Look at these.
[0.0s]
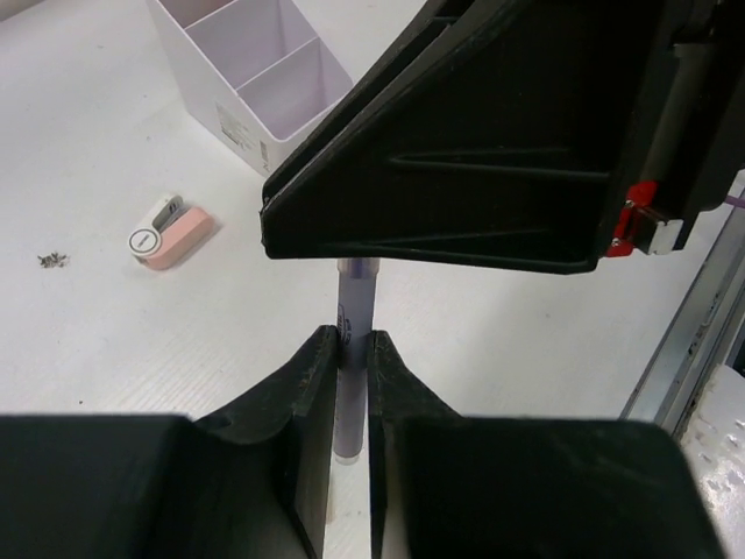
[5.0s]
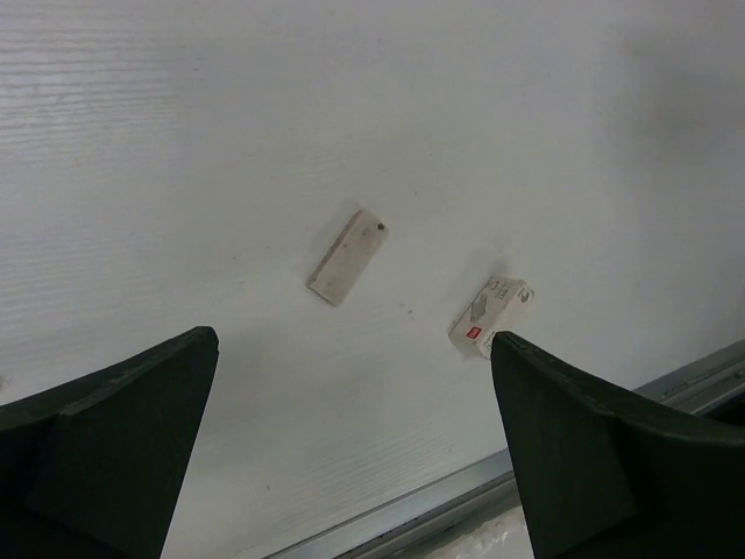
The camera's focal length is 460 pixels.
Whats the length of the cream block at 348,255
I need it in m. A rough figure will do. 0.05 m.
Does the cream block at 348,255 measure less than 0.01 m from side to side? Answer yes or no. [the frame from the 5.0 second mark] No.
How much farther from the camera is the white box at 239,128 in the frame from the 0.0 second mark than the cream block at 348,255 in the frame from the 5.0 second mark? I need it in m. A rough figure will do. 0.13 m.
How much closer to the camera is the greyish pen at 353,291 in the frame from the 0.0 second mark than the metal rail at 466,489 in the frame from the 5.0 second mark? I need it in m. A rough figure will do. 0.19 m.
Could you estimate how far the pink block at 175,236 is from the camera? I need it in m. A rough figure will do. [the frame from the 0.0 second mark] 0.36 m.
